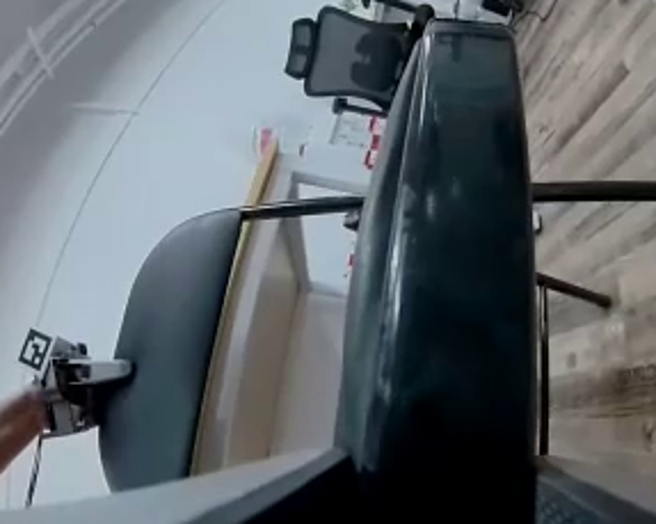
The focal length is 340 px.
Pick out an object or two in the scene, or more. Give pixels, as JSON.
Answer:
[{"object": "backrest", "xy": [156, 346]}]

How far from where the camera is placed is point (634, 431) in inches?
14.85

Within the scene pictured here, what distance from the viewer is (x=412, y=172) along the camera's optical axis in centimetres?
10.3

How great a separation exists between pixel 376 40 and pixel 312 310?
151.8 cm

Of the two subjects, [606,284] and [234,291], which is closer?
[606,284]

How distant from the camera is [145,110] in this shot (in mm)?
2385

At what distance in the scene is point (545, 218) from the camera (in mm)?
836

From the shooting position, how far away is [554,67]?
0.90 meters

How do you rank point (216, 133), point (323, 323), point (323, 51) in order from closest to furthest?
point (323, 323) → point (323, 51) → point (216, 133)

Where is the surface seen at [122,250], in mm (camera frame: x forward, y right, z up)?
(1949, -1165, 76)

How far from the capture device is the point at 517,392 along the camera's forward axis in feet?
0.25

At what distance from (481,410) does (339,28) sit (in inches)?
89.64

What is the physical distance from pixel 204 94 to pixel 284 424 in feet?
7.26

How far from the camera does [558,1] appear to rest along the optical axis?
906mm

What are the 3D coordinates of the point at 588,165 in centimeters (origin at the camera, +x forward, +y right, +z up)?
(65.5, 59.8, 24.7)

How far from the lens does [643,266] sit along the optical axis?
439mm

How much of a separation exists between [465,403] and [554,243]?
87.5 centimetres

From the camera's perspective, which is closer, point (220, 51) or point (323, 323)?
point (323, 323)
